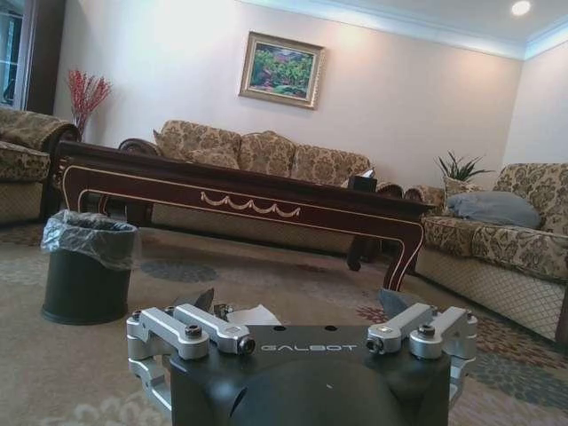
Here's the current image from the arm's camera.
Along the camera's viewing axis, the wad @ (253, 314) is 1.09 m out.
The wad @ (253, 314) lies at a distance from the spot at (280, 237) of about 1.66 m.
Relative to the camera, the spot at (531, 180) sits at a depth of 2.34 m.
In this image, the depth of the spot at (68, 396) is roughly 0.64 m.
